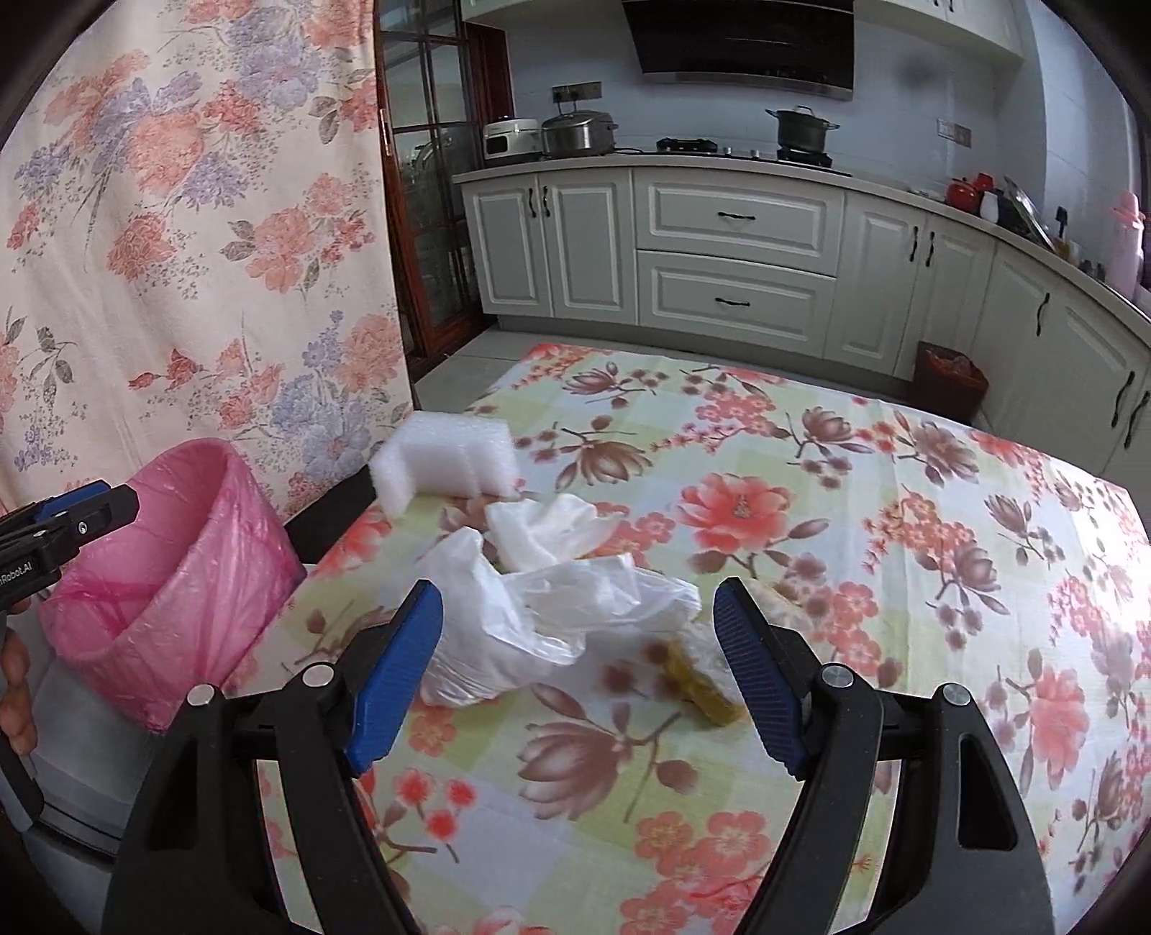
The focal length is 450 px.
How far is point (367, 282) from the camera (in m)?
0.557
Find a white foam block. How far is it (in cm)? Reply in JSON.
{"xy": [451, 456], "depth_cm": 28.8}
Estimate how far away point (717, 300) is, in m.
1.478
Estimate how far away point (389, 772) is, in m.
0.173
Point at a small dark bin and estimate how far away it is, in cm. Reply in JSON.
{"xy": [948, 374], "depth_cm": 99.1}
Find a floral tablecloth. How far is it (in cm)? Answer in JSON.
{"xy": [901, 575], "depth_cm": 22.2}
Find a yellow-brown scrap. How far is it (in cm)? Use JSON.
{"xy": [703, 687], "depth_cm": 17.6}
